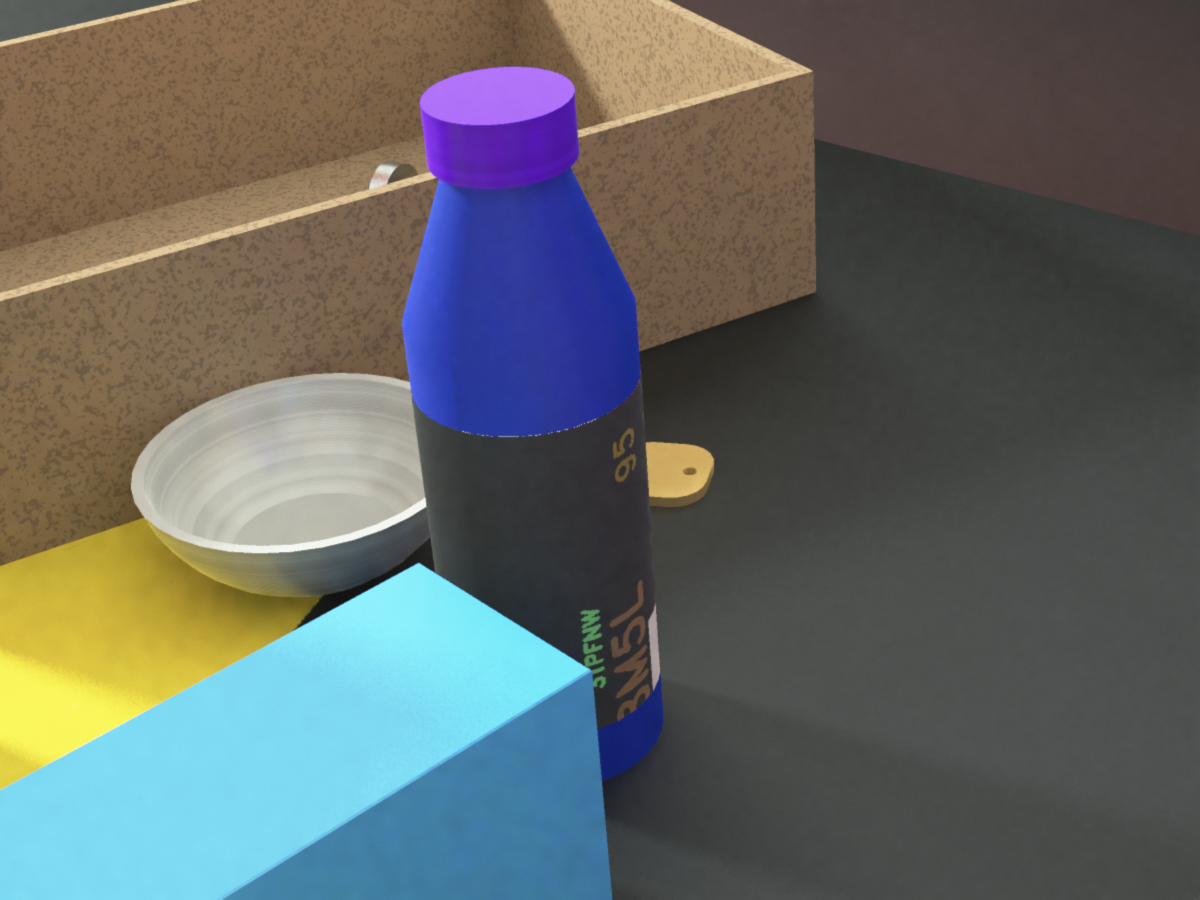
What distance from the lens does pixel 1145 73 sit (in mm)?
787

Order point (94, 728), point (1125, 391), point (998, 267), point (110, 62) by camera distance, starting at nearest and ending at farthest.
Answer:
point (94, 728), point (1125, 391), point (998, 267), point (110, 62)

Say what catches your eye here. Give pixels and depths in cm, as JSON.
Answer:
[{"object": "bottle", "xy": [534, 394], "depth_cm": 39.1}]

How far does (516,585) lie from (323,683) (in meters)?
0.06

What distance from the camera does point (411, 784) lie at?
343mm

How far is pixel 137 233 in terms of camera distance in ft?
2.32

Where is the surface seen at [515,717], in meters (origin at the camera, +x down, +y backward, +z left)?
(0.048, -0.356, 0.015)

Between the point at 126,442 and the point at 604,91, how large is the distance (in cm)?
25.5

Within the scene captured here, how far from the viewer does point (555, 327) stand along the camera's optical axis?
1.270 ft

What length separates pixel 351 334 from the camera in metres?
0.56

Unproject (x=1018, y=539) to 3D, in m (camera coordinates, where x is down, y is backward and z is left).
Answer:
(0.023, -0.514, -0.109)

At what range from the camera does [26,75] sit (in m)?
0.68

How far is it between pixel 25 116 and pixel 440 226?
0.35 meters

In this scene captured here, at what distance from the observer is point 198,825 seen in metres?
0.34

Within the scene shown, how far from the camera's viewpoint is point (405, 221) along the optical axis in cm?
55.3

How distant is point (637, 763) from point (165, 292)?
0.18m

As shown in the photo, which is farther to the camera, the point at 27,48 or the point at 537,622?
the point at 27,48

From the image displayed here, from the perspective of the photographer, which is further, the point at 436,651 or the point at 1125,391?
the point at 1125,391
